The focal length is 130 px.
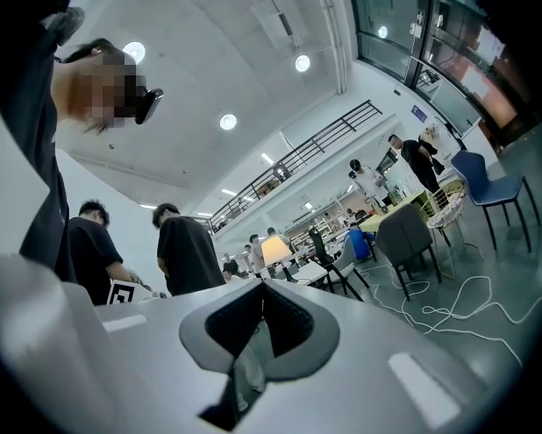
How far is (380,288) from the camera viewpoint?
47.14 inches

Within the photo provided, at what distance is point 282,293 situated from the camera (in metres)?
0.083

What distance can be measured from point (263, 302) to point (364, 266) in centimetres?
264.5

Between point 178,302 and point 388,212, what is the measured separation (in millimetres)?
1983

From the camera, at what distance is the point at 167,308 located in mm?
52

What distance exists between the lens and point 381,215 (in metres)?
1.412

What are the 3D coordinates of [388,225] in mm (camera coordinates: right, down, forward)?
(845, 67, 777)

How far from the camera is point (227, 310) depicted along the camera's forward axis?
0.067m

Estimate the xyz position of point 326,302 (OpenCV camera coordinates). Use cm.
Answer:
(3.2, 5.0, 6.7)

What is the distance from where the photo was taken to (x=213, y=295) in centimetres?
7.5

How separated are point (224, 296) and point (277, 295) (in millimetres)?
36

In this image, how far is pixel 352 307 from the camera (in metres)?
0.058

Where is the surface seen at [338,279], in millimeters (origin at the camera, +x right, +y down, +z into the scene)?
(844, 787, 1485)

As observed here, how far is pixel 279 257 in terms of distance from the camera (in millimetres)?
878

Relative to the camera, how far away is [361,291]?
4.498 ft
